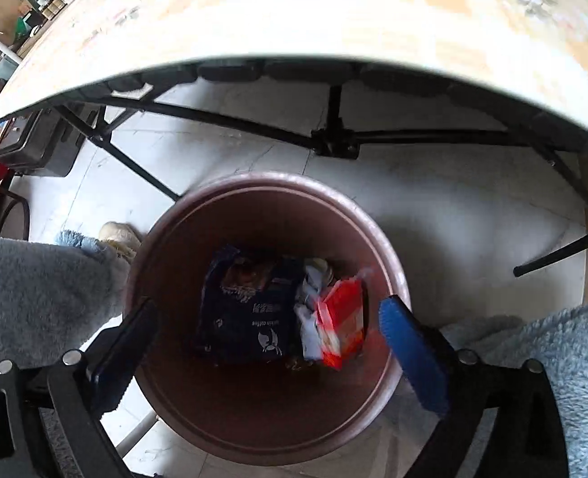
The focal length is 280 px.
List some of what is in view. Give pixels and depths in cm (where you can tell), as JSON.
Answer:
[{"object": "red cigarette box", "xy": [341, 324], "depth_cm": 29.9}, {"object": "brown round trash bin", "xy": [386, 267], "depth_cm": 20.6}, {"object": "dark blue wrapper", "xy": [251, 308]}]

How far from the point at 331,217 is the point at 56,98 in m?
0.247

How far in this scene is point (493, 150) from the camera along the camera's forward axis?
1.721ft

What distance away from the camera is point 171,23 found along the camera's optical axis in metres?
0.097

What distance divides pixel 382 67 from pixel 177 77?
7.9 cm

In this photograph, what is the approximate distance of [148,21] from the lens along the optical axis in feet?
0.348

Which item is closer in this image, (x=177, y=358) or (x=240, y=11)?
(x=240, y=11)

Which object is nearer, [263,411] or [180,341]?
[263,411]

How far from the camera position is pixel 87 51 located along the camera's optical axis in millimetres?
122

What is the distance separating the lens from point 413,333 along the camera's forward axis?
0.088 meters

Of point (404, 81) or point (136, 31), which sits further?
point (136, 31)

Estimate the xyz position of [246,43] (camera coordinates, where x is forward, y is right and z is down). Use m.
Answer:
(0.079, -0.015, -0.068)

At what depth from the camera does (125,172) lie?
2.413ft

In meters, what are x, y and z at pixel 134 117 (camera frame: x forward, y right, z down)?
(0.796, -0.557, -0.427)

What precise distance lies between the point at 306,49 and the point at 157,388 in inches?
11.06

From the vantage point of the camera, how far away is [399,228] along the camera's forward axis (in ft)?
1.766

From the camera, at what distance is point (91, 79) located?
0.103 metres
